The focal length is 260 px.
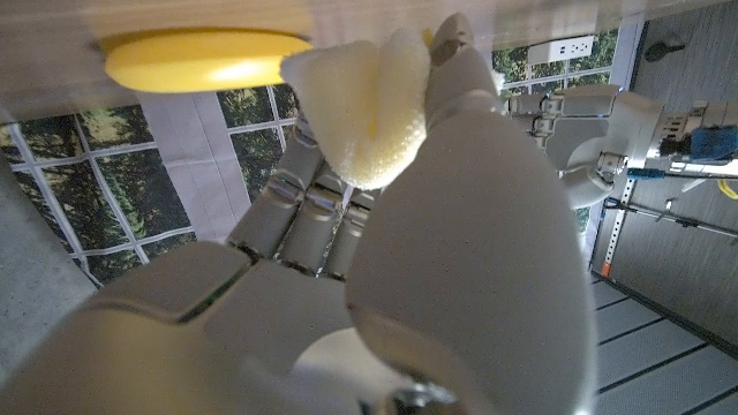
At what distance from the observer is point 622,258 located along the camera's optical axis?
6.084ft

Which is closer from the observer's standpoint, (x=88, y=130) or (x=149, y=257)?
(x=88, y=130)

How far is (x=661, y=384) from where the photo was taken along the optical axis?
139.8 centimetres

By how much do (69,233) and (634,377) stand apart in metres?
2.48

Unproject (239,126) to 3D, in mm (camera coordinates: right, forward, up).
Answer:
(-329, 627, 205)

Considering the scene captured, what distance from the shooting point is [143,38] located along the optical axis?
182 millimetres

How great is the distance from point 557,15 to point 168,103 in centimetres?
75.2

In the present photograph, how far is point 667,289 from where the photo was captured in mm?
1653

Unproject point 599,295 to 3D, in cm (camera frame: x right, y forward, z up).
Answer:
(167.1, 190.2, -54.1)

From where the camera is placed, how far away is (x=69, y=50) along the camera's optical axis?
7.17 inches

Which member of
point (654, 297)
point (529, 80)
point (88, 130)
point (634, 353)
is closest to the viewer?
point (88, 130)

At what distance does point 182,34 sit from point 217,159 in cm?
52.5

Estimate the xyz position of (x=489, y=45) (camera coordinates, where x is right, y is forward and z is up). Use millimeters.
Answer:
(257, 569, 351)

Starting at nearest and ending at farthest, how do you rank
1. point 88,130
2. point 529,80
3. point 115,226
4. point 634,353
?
point 88,130 → point 115,226 → point 529,80 → point 634,353

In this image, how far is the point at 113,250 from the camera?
644 mm

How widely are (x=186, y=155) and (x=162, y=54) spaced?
546mm

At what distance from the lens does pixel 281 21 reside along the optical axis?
0.645ft

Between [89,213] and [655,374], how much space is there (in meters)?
2.54

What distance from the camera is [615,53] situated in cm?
78.0

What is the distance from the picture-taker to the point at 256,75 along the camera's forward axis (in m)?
0.21

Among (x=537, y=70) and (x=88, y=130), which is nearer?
(x=88, y=130)

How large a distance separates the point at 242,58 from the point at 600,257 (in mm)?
2622
